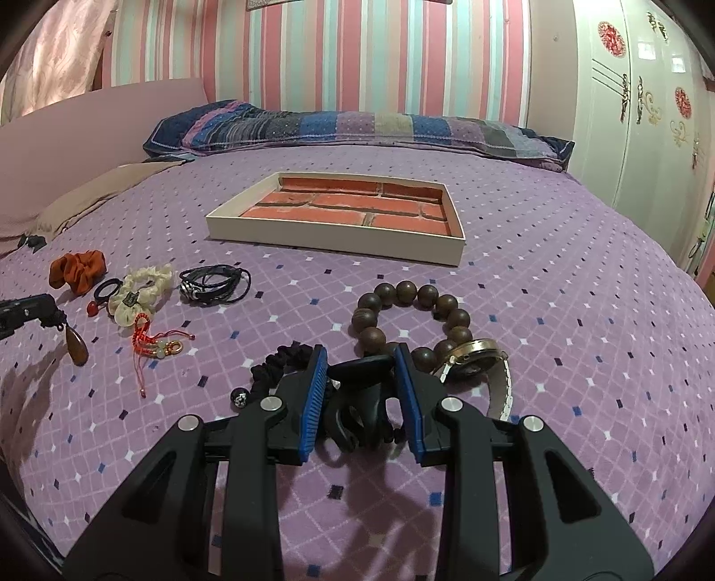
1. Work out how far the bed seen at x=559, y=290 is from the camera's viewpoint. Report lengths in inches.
10.2 inches
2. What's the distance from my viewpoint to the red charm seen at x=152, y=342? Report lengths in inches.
7.1 inches
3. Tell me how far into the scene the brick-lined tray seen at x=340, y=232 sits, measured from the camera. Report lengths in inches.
12.0 inches
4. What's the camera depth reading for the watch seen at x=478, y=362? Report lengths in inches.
6.3 inches
